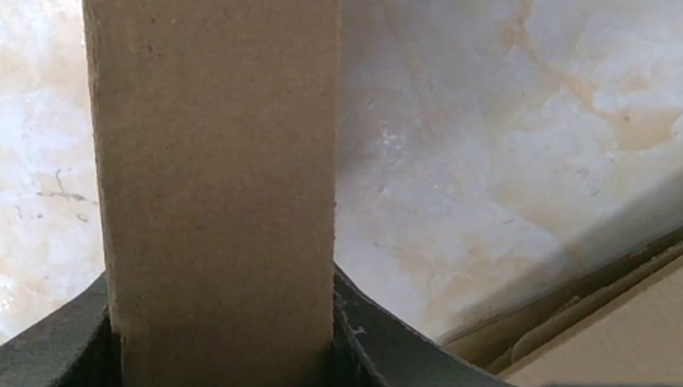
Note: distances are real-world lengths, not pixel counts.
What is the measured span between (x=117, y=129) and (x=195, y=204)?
0.043 ft

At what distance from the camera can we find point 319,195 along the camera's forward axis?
8.2 centimetres

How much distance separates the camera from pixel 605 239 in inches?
9.20

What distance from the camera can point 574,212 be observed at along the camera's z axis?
0.230 m

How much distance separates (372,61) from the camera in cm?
20.9

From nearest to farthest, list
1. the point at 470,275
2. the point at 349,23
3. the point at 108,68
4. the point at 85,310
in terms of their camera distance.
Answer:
the point at 108,68 < the point at 85,310 < the point at 349,23 < the point at 470,275

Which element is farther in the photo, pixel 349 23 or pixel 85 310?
pixel 349 23

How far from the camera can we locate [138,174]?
0.077 metres

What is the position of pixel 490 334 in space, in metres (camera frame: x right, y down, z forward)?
(0.051, 0.049, 0.241)

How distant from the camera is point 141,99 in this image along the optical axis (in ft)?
0.242

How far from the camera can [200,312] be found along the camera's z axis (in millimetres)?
83

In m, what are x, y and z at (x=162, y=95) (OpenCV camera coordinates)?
(-0.021, -0.011, 0.074)

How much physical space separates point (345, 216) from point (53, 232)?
105 millimetres

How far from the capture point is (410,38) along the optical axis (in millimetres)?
207

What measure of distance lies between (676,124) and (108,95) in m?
0.197

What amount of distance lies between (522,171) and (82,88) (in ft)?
0.486

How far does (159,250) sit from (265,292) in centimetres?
1.5

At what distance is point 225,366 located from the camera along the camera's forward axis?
0.283ft

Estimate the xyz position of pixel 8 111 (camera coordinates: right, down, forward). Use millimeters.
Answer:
(-114, -28, 210)

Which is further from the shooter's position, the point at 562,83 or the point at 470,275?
the point at 470,275

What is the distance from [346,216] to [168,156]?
0.153 m

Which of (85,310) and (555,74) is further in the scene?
(555,74)

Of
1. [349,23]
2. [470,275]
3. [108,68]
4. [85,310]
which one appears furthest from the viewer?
[470,275]
